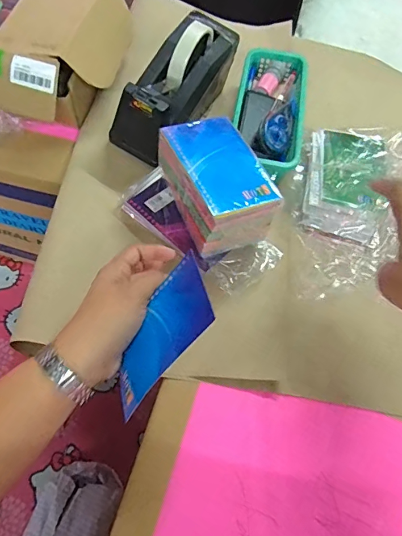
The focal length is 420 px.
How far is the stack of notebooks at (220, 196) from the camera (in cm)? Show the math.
Endpoints: (196, 120), (251, 244)
Real size ≈ 15.2 cm
Size in pixels = √((251 − 196)² + (244 − 120)²) = 136 px
Distance from the camera = focal length × real size ÷ size in pixels = 420 × 15.2 ÷ 136 = 46.9 cm
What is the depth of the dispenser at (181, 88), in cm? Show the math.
Endpoints: (227, 27), (122, 149)
Real size ≈ 20.8 cm
Size in pixels = √((227 − 122)² + (149 − 27)²) = 161 px
Distance from the camera = focal length × real size ÷ size in pixels = 420 × 20.8 ÷ 161 = 54.3 cm
